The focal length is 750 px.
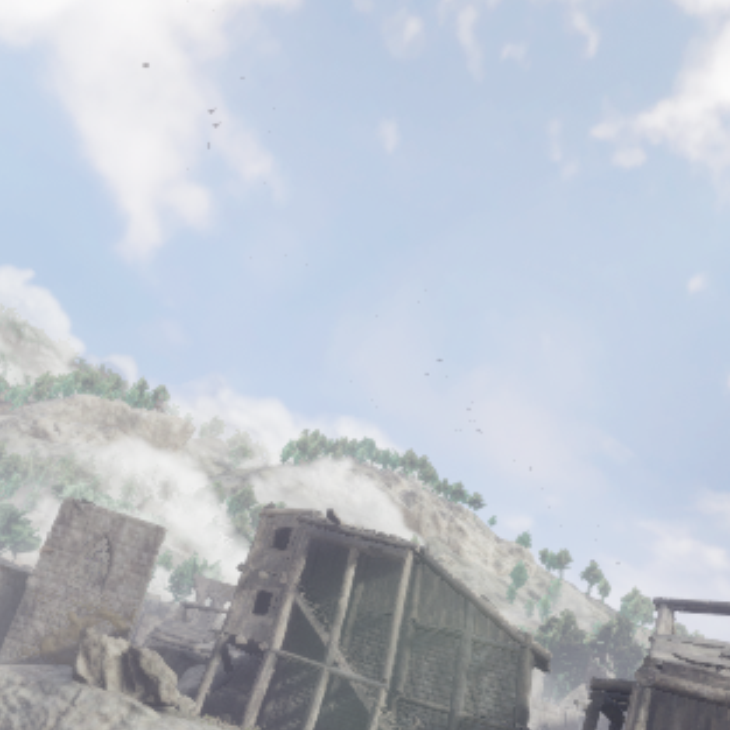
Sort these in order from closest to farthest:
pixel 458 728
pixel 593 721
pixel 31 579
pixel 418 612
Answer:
pixel 593 721
pixel 458 728
pixel 418 612
pixel 31 579

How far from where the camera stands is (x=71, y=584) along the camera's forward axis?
39.9 meters

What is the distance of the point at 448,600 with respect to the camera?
32.2 meters

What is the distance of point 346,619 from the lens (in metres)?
32.4

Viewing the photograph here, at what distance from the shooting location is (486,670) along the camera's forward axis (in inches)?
1207

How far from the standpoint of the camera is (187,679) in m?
34.3

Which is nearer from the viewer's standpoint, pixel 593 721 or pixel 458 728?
pixel 593 721

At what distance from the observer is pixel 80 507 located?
41459mm

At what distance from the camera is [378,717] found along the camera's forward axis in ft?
93.2

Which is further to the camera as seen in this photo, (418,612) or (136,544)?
(136,544)

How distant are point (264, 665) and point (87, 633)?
280 inches

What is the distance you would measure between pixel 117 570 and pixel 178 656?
19.4 ft

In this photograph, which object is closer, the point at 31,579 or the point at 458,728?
the point at 458,728

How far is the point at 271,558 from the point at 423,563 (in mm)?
6614

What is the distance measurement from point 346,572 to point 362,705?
5269 mm

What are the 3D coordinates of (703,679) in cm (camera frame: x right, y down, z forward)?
(941, 900, 2233)

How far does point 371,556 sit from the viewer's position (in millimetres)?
31529

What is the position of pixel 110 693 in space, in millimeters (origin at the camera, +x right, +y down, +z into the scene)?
(-9063, 11626, 25722)

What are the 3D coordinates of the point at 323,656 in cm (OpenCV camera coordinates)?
(-200, 1247, 3187)

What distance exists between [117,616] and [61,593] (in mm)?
3312

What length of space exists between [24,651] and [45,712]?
14565 mm

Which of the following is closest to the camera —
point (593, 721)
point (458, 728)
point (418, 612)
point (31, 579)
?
point (593, 721)

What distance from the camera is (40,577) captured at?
1561 inches
